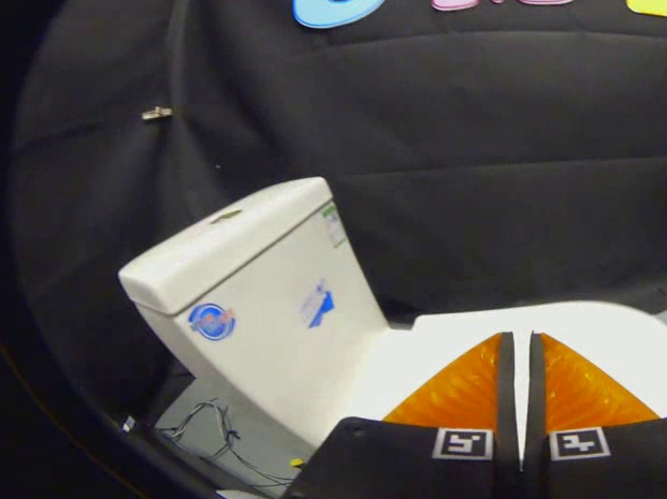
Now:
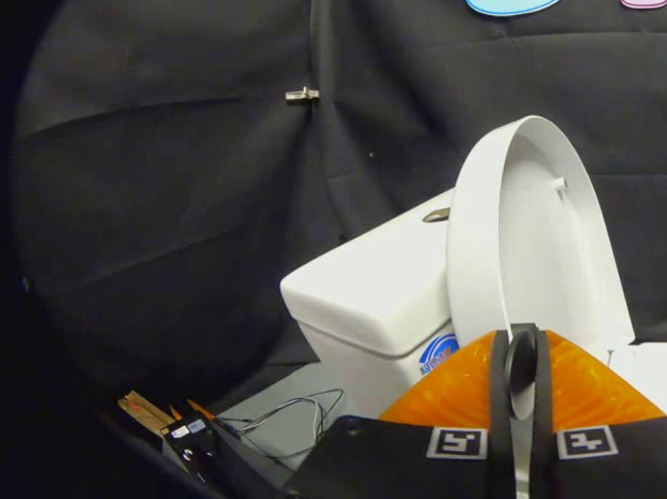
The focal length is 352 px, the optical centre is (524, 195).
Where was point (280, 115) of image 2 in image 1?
[140, 135]
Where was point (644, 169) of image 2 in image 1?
[453, 162]
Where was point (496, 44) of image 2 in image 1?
[317, 55]
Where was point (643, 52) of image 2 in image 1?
[449, 52]
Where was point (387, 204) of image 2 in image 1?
hidden
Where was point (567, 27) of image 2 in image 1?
[382, 33]
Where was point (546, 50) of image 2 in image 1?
[359, 58]
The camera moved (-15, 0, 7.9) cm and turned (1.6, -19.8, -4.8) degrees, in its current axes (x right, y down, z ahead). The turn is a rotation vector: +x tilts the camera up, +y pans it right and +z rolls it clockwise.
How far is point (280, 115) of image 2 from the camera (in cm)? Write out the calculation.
Match in image 1: (140, 135)
Lens distortion: too large to triangulate
Depth by eye ≈ 78.2 cm
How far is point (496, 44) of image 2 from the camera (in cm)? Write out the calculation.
Match in image 1: (317, 55)
Lens distortion: too large to triangulate
Depth by eye ≈ 77.6 cm
